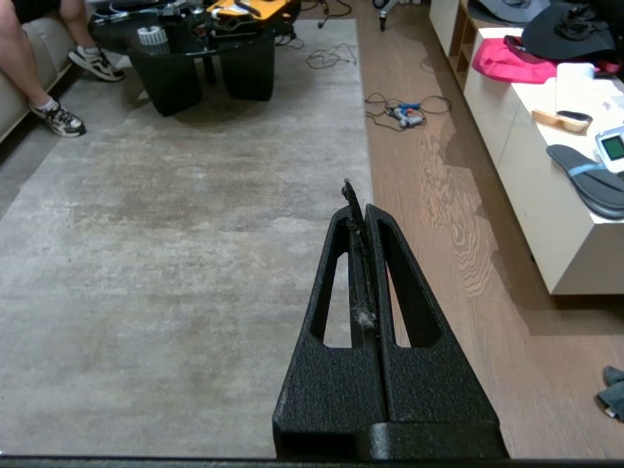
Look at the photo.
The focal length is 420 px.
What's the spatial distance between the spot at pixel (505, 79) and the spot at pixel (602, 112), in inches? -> Roughly 13 in
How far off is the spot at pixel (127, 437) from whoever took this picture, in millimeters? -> Roughly 1078 mm
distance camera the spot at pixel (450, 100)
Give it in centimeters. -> Roughly 215 cm
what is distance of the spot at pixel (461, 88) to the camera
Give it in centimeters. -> Roughly 202 cm
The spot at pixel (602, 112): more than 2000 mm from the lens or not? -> No
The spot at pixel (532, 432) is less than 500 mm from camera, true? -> No
